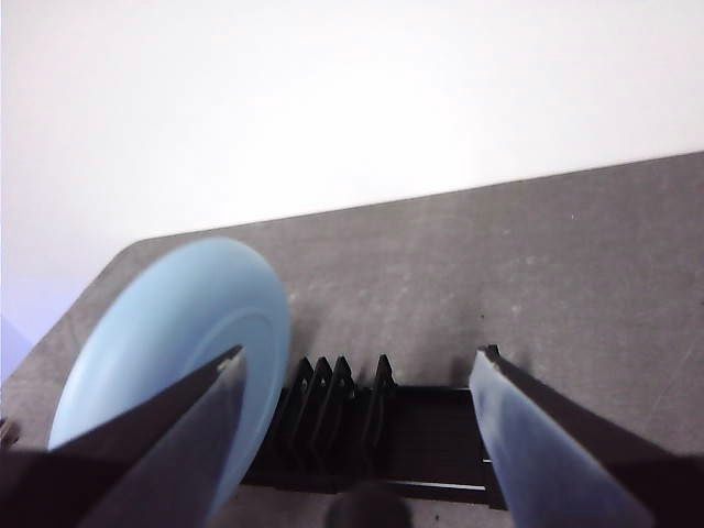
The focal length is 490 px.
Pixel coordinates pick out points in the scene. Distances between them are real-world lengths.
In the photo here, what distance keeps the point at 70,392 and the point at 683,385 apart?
49.8 centimetres

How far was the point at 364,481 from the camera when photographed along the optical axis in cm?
46.8

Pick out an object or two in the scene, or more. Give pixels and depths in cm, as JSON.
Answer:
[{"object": "rack", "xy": [440, 440], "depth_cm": 49.4}]

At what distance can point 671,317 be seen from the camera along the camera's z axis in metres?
0.518

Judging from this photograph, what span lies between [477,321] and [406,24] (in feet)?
1.404

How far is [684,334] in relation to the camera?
49.7 cm

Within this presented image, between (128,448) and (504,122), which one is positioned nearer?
(128,448)

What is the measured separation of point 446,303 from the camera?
64.4 cm

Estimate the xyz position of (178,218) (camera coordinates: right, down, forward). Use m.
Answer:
(-0.381, -0.092, 1.039)

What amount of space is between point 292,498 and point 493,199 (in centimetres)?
51.7

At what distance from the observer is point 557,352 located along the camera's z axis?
531mm

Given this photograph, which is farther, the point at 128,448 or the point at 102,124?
the point at 102,124

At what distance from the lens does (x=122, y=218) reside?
1075 mm

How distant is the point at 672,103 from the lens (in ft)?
2.241

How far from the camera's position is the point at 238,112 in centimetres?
85.3

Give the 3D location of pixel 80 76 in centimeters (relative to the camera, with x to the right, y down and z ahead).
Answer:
(-49.3, -32.8, 87.8)

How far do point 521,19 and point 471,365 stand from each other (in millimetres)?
463

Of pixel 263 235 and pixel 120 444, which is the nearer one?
pixel 120 444
